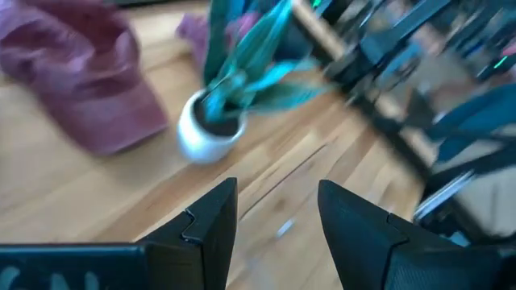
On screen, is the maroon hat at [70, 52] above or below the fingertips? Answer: Above.
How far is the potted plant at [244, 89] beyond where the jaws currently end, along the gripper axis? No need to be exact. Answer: 0.22m.
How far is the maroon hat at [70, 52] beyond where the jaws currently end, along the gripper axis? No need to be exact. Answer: 0.29m.
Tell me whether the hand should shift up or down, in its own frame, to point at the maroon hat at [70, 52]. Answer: Up.
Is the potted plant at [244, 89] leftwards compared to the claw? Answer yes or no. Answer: Yes.
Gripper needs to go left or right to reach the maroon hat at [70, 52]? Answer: Left.
